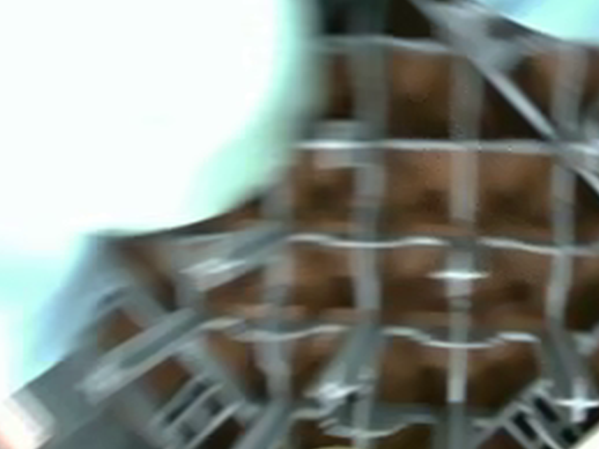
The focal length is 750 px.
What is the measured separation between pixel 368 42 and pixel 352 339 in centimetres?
11.0

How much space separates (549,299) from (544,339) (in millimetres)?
17

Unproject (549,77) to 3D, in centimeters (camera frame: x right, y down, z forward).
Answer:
(9.4, -5.5, 27.6)

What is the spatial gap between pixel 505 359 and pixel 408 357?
0.040 meters

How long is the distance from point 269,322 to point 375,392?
5.3 centimetres

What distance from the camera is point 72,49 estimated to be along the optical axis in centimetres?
21.1

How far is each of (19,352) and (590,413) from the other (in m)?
0.212

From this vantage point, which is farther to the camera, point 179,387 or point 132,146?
point 179,387

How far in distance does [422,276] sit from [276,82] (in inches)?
4.56

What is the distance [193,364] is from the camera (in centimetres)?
32.0

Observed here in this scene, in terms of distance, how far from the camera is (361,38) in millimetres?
284

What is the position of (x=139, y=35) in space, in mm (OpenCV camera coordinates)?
(-43, -51, 214)

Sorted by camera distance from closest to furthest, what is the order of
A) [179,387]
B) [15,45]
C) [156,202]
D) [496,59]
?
1. [15,45]
2. [156,202]
3. [496,59]
4. [179,387]

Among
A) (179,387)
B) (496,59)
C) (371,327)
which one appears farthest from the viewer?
(179,387)

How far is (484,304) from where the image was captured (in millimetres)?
297

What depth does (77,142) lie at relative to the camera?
211mm

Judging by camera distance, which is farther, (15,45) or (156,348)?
(156,348)

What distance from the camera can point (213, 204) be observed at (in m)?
0.245

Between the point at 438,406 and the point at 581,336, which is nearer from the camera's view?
the point at 581,336

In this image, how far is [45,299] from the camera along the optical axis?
0.242 m

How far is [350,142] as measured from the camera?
0.968 ft

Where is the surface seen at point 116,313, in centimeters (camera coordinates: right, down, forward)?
(-7.6, 3.8, 32.5)

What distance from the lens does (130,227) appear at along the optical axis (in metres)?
0.245
